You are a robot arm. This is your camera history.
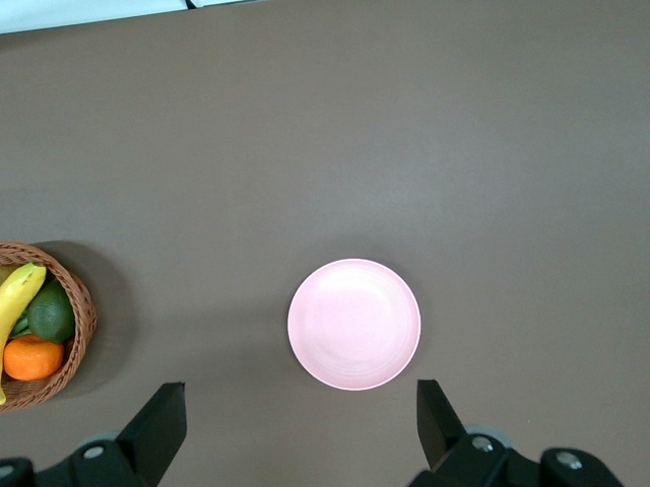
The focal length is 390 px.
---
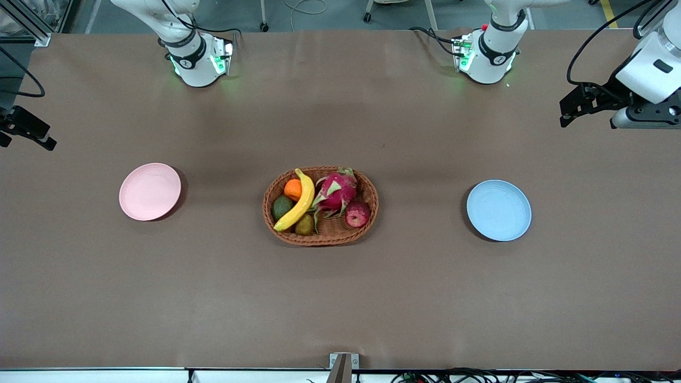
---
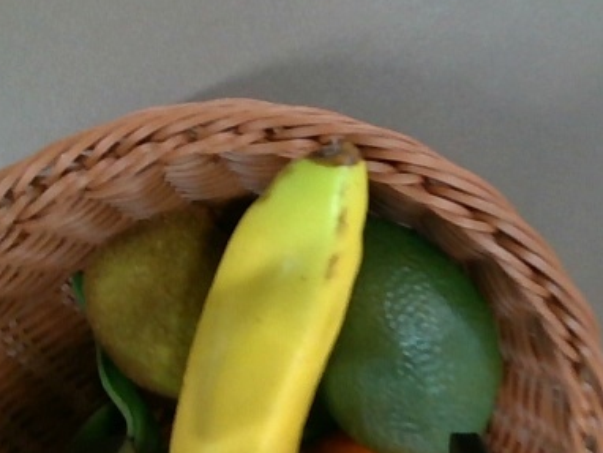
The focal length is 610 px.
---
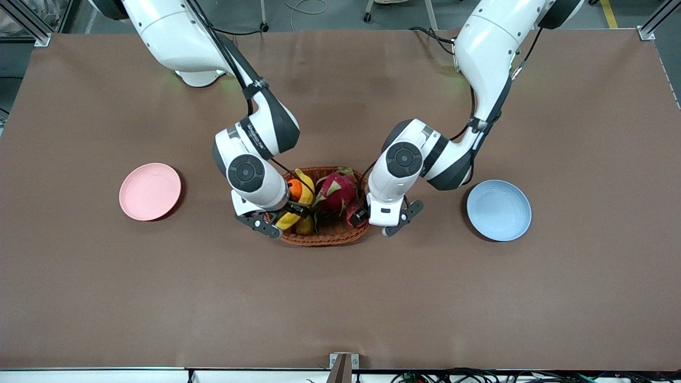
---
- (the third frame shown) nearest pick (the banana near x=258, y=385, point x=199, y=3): banana near x=258, y=385
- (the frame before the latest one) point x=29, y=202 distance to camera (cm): 19
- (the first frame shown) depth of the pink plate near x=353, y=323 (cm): 60
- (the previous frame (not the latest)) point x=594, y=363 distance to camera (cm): 19
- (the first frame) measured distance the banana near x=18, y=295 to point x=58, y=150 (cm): 24
